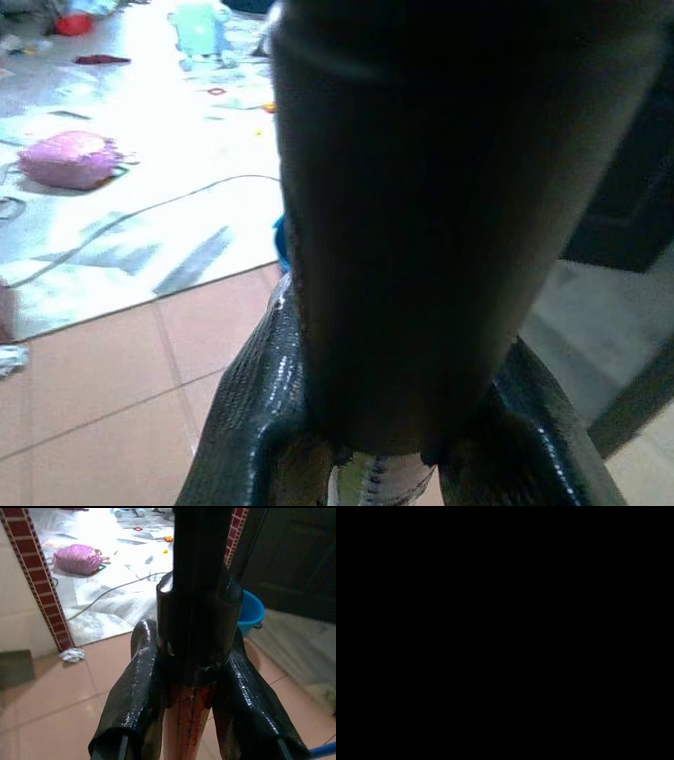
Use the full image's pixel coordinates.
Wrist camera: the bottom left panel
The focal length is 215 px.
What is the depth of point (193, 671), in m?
0.06
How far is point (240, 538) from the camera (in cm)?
110.3
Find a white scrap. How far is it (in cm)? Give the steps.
Pixel: (71, 655)
Edges: (58, 655), (84, 655)
Span in pixels = 84 − 58 = 26 px
Actual span ≈ 11.2 cm
Distance = focal length × actual span / span in pixels = 215 × 11.2 / 26 = 92.6 cm
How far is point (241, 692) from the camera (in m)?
0.06
